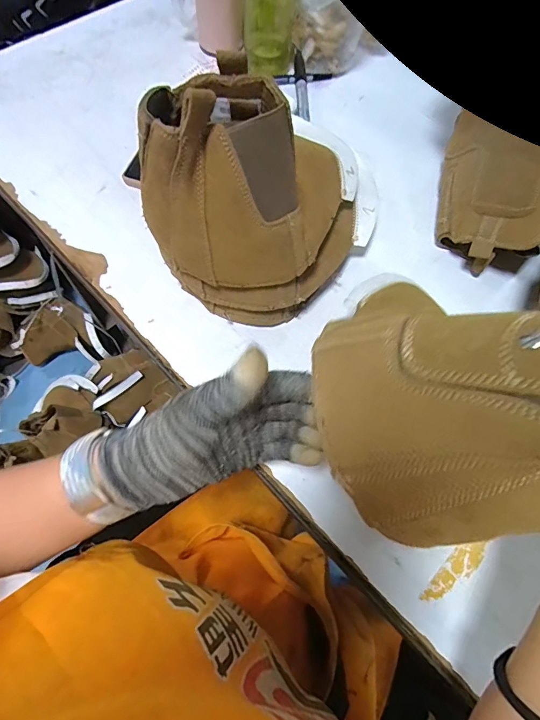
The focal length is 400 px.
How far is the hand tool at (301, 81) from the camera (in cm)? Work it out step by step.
Edges: (297, 49), (302, 119)
Actual size across the view ≈ 9.4 cm
Size in pixels = √((302 − 297)² + (119 − 49)²) = 70 px
Distance from the camera = focal length × actual size ÷ size in pixels = 400 × 9.4 ÷ 70 = 53.7 cm
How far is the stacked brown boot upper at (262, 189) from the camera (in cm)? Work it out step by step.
Edges: (242, 55), (243, 325)
Actual size across the view ≈ 24.2 cm
Size in pixels = √((243 − 242)² + (325 − 55)²) = 270 px
Distance from the camera = focal length × actual size ÷ size in pixels = 400 × 24.2 ÷ 270 = 35.9 cm
